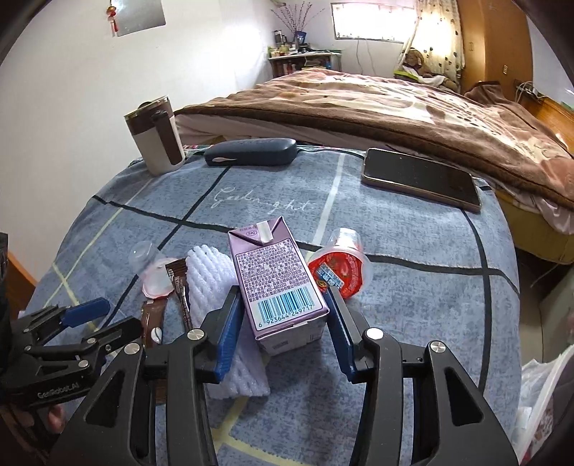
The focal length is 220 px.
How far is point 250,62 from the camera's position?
1.647 meters

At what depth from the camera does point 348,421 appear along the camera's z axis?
90 millimetres

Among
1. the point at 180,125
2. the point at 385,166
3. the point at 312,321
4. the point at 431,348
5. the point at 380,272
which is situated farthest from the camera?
the point at 180,125

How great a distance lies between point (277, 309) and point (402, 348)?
0.189ft

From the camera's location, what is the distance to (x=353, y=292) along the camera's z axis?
143mm

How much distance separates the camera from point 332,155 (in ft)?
0.889

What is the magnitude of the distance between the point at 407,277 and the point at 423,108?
89.1cm

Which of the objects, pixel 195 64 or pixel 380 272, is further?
pixel 195 64

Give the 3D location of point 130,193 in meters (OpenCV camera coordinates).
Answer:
(-0.261, -0.077, 0.315)

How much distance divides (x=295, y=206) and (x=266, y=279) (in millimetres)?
127

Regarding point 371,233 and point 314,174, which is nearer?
point 371,233

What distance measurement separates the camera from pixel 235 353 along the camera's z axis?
0.102m

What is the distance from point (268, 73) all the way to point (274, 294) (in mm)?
2592

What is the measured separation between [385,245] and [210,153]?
0.280 metres

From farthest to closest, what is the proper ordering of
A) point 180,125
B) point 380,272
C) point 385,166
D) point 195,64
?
point 195,64
point 180,125
point 385,166
point 380,272

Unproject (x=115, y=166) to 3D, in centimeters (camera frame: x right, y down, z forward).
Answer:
(-95.9, -41.3, 97.1)

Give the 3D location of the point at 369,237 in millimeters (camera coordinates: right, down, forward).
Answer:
(76, -1, 180)

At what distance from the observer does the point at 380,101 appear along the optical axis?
702 mm

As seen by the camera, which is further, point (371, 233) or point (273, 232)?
point (371, 233)

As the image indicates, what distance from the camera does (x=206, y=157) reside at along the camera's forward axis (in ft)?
1.048

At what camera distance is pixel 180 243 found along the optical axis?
0.215 meters

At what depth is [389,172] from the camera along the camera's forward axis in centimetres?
23.1
